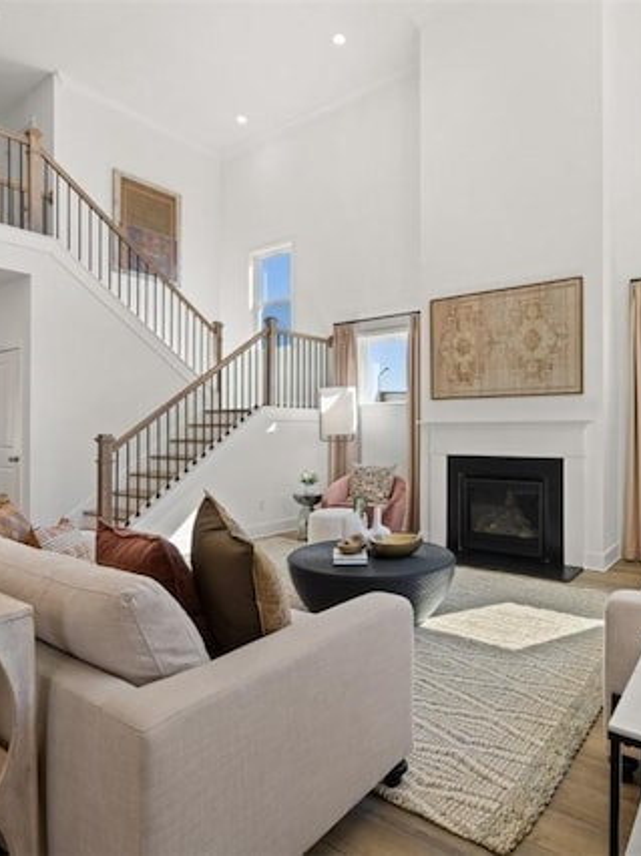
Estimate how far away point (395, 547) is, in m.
3.236
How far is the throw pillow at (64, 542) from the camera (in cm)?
227.0
